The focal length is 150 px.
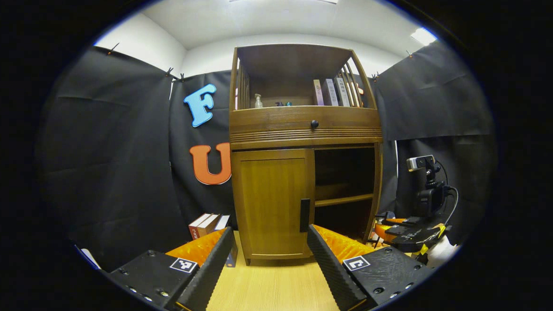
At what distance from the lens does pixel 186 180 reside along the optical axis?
35.23 inches

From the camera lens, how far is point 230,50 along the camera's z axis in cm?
101.9

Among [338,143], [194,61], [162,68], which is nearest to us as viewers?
[338,143]

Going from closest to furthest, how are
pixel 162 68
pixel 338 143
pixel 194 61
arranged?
pixel 338 143 → pixel 162 68 → pixel 194 61

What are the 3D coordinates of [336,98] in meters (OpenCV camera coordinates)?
(0.306, -0.332, 0.682)

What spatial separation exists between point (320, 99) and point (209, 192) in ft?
3.061

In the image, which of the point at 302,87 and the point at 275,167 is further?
the point at 302,87

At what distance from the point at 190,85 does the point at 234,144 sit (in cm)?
88.7

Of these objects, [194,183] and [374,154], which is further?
[194,183]

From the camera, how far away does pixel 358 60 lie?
19.45 inches

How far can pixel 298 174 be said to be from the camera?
0.480 meters

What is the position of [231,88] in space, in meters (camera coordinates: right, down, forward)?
(-0.163, -0.285, 0.496)

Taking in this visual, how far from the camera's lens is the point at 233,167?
47.2cm

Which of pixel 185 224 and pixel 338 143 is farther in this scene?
pixel 185 224

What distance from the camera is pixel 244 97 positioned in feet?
2.284

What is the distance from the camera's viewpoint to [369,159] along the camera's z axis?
0.552 metres

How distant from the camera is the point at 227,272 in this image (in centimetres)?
46.2

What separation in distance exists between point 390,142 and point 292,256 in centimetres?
118.0

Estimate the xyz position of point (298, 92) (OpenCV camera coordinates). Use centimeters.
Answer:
(13.5, -44.0, 85.8)

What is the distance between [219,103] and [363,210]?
1125 millimetres

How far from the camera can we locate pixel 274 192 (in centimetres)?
48.1

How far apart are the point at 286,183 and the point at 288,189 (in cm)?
2.5

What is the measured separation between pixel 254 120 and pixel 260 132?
48mm
